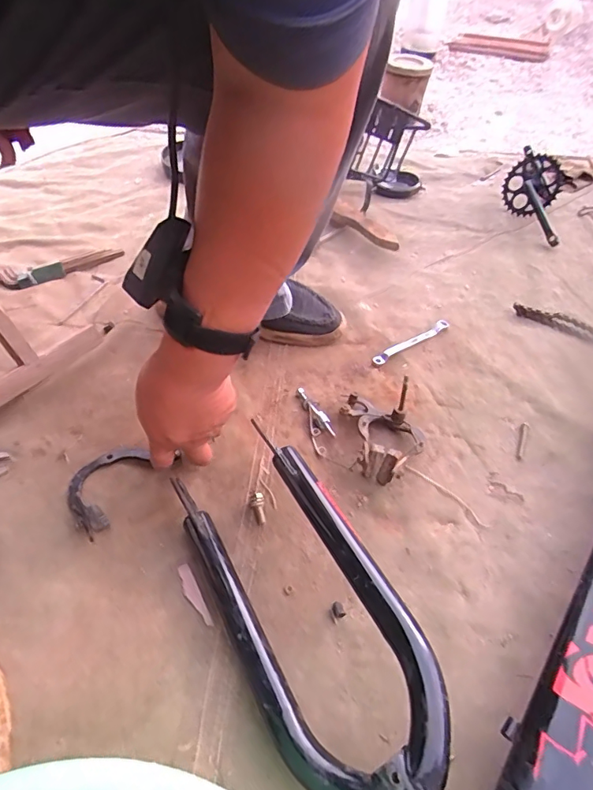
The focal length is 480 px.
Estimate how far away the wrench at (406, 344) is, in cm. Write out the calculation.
Edges: (372, 364), (447, 322)
True span parallel to the image plane ≈ 12.0 cm
Span in the image = √((447 - 372)² + (364 - 322)²) = 86 px
Depth = focal length × true span / span in the image = 480 × 12.0 / 86 = 67.0 cm
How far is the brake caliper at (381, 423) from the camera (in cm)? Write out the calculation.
Edges: (355, 394), (383, 486)
True span parallel to the image plane ≈ 10.7 cm
Span in the image = √((383 - 355)² + (486 - 394)²) = 96 px
Depth = focal length × true span / span in the image = 480 × 10.7 / 96 = 53.5 cm
